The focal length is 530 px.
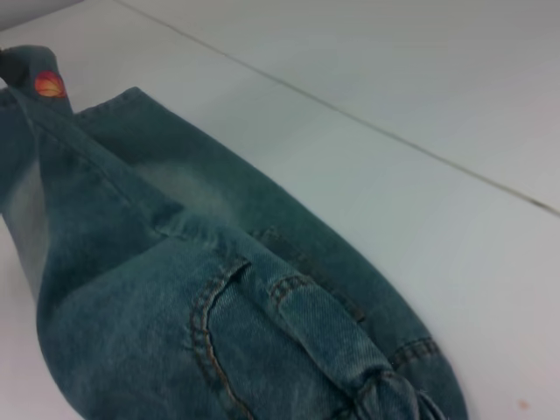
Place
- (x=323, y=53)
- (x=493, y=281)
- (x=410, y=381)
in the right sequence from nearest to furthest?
(x=410, y=381) < (x=493, y=281) < (x=323, y=53)

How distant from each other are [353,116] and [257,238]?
0.183m

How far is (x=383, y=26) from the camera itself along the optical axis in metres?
0.634

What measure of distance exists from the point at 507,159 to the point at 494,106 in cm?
7.9

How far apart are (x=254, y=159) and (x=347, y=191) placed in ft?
0.309

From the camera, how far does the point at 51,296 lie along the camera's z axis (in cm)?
35.5

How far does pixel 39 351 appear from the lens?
0.351m

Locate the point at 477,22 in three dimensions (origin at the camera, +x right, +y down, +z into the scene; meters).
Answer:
(0.221, -0.218, 0.617)

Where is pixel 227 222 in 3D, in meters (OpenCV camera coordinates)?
(-0.044, 0.008, 0.401)

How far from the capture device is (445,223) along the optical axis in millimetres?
394

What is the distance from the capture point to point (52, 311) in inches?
13.69

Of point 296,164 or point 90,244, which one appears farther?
point 296,164

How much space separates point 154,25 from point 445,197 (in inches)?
18.60

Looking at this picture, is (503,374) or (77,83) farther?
(77,83)

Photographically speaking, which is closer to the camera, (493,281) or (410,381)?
(410,381)

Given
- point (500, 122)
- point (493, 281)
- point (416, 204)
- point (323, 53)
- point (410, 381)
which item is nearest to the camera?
point (410, 381)

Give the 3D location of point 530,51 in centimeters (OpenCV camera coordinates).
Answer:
(25.6, -16.8, 55.9)

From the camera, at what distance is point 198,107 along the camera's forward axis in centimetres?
54.7

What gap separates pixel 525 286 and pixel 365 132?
0.202 metres

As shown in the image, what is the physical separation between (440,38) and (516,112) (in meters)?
0.160

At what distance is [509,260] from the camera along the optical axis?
1.191 ft

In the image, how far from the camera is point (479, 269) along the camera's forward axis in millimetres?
359

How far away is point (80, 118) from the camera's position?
0.548 meters
